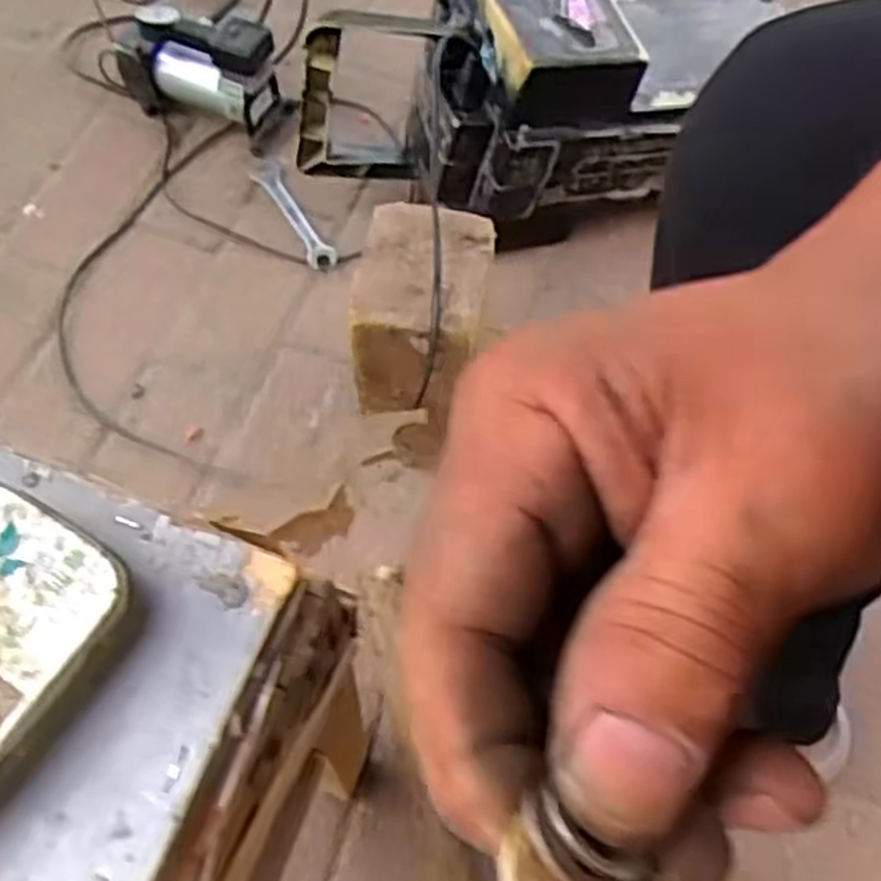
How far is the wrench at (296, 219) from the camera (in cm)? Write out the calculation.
Edge pixels: (259, 165), (330, 268)
Actual size across the view ≈ 11.9 cm
Size in pixels = sqrt((330 - 259)^2 + (268 - 165)^2) = 125 px
Focal length ≈ 940 px
Distance = focal length * actual size / size in pixels = 940 * 11.9 / 125 = 89.5 cm
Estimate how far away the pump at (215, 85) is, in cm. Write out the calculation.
Edge pixels: (113, 41), (294, 106)
Actual size across the view ≈ 18.8 cm
Size in pixels = sqrt((294 - 113)^2 + (106 - 41)^2) = 192 px
Distance = focal length * actual size / size in pixels = 940 * 18.8 / 192 = 92.0 cm
